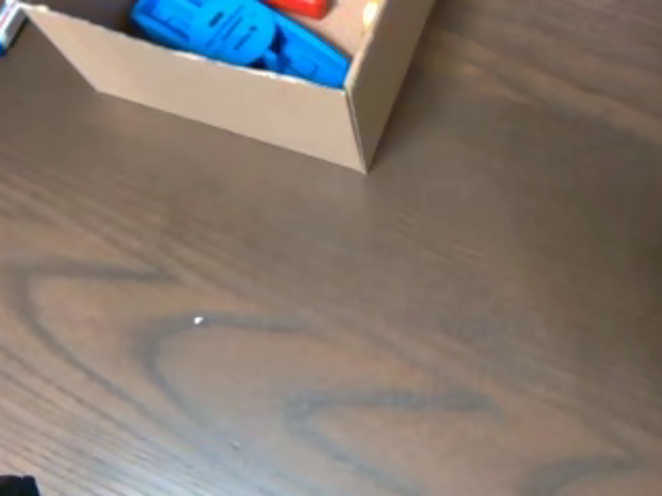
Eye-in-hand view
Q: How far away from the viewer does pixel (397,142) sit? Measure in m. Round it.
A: Around 0.42 metres.
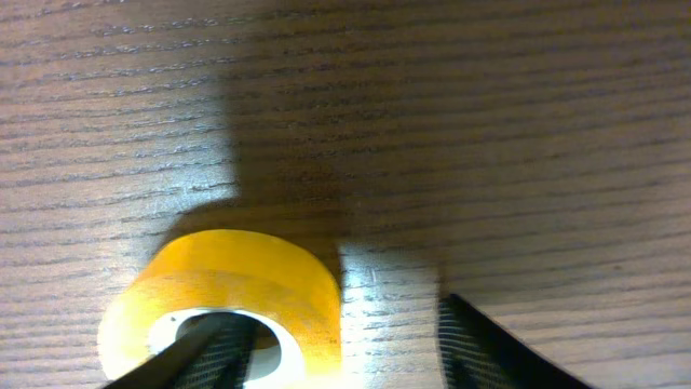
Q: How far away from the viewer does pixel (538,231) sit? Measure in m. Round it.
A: Around 0.09 metres.
